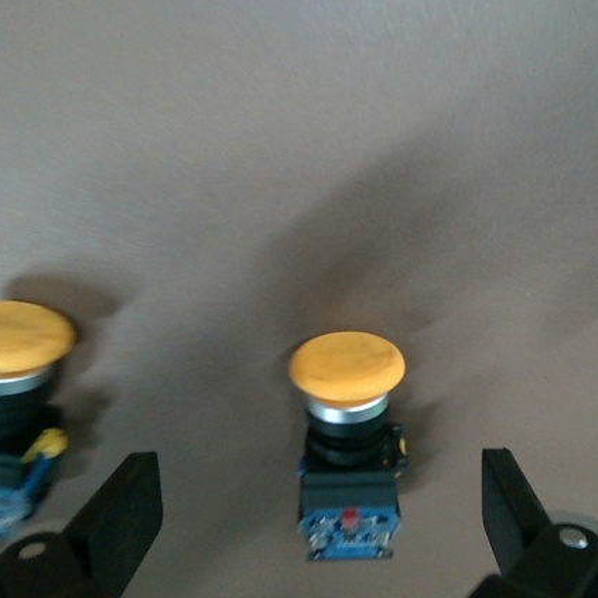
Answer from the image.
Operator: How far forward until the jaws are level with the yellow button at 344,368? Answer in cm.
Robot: 1.9cm
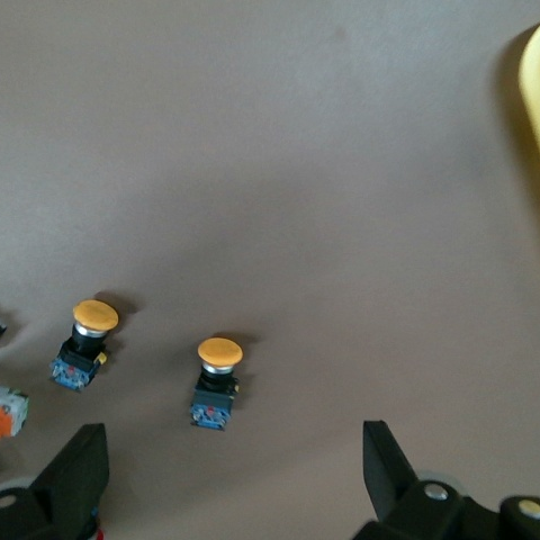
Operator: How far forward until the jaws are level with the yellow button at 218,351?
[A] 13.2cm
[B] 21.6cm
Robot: [B]
